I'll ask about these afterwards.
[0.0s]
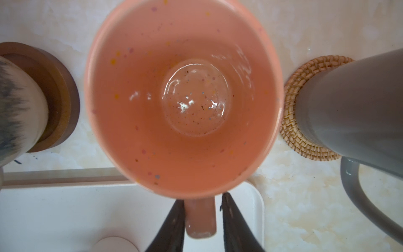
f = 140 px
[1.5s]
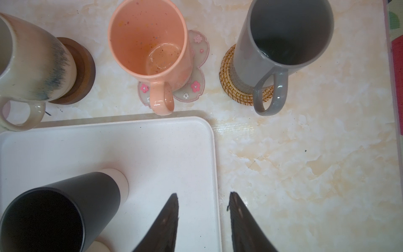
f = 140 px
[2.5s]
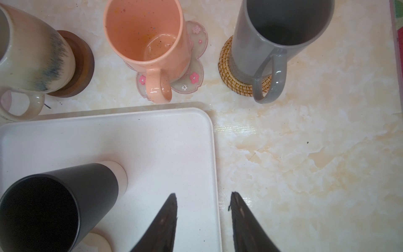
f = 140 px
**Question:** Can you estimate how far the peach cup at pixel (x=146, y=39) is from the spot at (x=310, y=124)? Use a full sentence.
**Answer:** The distance separating the spot at (x=310, y=124) and the peach cup at pixel (x=146, y=39) is roughly 11.9 inches.

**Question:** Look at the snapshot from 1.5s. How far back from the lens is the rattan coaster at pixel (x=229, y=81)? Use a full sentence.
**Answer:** Relative to the camera, the rattan coaster at pixel (x=229, y=81) sits at a depth of 9.6 inches.

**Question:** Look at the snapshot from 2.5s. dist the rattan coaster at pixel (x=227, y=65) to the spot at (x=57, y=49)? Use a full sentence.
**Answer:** Going straight from the rattan coaster at pixel (x=227, y=65) to the spot at (x=57, y=49) covers 9.7 inches.

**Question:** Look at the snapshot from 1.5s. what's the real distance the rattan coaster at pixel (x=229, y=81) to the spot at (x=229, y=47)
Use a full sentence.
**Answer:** Measured in 3D, the distance from the rattan coaster at pixel (x=229, y=81) to the spot at (x=229, y=47) is 2.3 inches.

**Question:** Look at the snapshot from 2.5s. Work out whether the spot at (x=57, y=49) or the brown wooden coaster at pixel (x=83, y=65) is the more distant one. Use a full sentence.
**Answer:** Of the spot at (x=57, y=49) and the brown wooden coaster at pixel (x=83, y=65), the more distant from the viewpoint is the brown wooden coaster at pixel (x=83, y=65).

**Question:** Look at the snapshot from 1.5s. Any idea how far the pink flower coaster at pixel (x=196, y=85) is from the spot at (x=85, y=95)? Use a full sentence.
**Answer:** The straight-line distance between the pink flower coaster at pixel (x=196, y=85) and the spot at (x=85, y=95) is 7.8 inches.

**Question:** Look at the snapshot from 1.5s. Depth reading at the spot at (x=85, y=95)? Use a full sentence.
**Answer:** By my estimate, the spot at (x=85, y=95) is 9.9 inches from the camera.

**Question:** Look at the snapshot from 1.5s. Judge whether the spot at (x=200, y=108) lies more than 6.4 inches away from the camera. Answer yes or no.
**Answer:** Yes.

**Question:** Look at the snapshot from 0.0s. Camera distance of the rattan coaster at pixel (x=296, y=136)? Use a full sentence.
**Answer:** The distance from the camera to the rattan coaster at pixel (x=296, y=136) is 6.2 inches.

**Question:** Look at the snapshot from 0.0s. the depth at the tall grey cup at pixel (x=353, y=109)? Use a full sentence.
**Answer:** The distance from the camera to the tall grey cup at pixel (x=353, y=109) is 3.6 inches.

